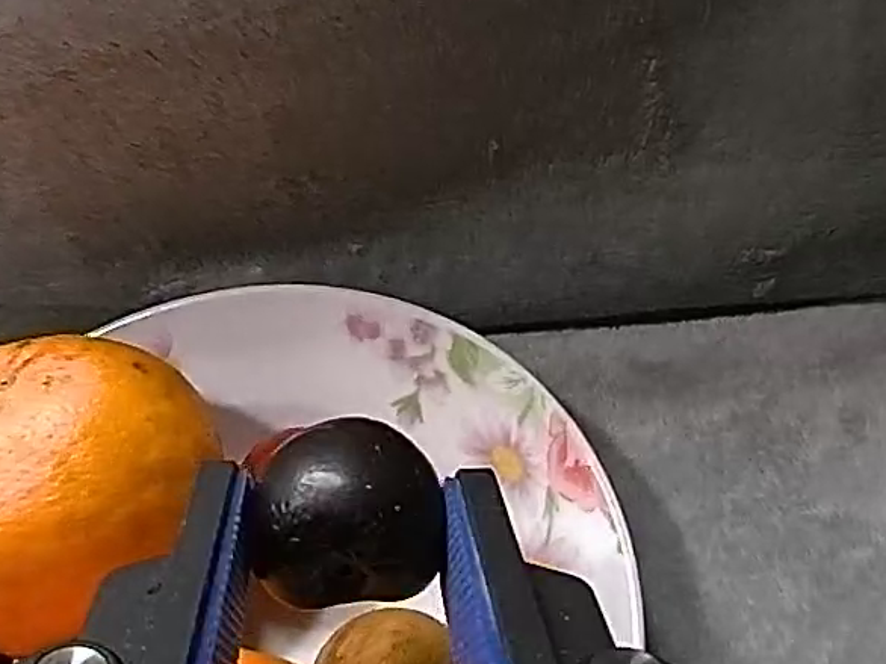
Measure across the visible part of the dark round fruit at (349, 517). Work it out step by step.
Physical span ≈ 2.4 cm
Opposite edges: (349, 418), (349, 601)
Apparent span = 601 - 418 = 183 px
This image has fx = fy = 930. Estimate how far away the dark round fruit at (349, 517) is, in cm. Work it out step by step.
Depth = focal length * physical span / apparent span = 930 * 2.4 / 183 = 12.2 cm
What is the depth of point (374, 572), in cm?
11.4
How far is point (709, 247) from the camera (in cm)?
19.3
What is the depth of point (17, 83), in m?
0.189
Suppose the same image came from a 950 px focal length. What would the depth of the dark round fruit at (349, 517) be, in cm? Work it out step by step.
Depth = focal length * physical span / apparent span = 950 * 2.4 / 183 = 12.5 cm
